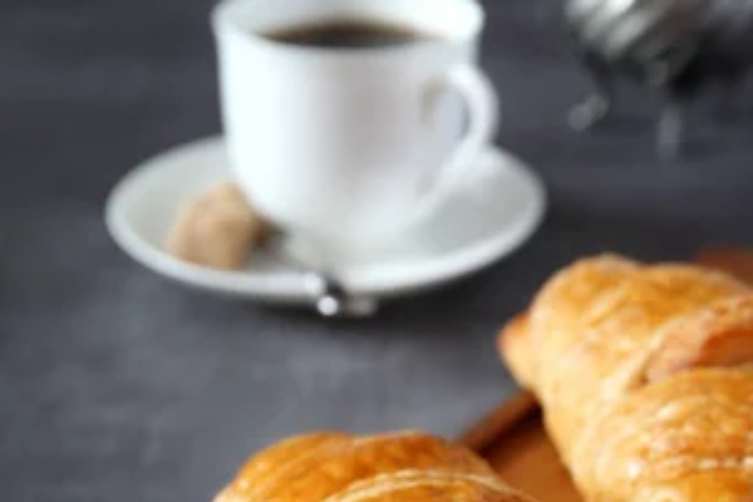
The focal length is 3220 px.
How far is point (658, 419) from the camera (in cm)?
83.9
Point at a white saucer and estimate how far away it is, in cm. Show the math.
Position in the image: (279, 279)
Edges: (107, 225), (535, 230)
Size in the image = √((535 - 107)² + (230 - 225)²) = 428 px
True size ≈ 13.8 cm
Distance = focal length · true size / size in the image = 3220 · 13.8 / 428 = 103.8 cm
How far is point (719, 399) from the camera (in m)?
0.834
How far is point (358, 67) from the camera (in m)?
0.985
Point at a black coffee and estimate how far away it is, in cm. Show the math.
Position in the image: (348, 33)
Edges: (266, 35), (429, 35)
Size in the image = 429 - 266 = 163 px
True size ≈ 5.2 cm
Distance = focal length · true size / size in the image = 3220 · 5.2 / 163 = 102.7 cm
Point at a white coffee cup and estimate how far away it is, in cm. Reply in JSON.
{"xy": [353, 107], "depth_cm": 99.1}
